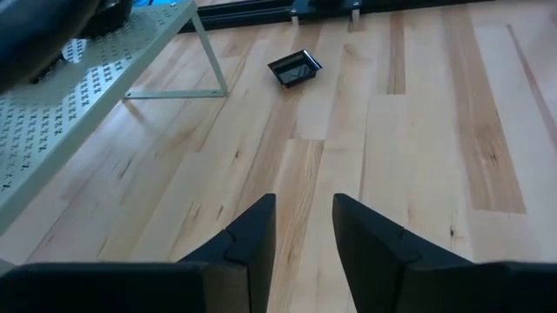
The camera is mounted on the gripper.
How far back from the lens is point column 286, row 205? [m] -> About 0.282 m from the camera.
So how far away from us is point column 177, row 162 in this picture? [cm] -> About 35.7 cm from the camera.
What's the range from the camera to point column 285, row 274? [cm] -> Approximately 24.0 cm.
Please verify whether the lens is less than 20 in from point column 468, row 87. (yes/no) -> yes
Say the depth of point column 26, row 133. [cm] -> It's 21.6 cm away.
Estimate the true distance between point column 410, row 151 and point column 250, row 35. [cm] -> Around 38.0 cm.
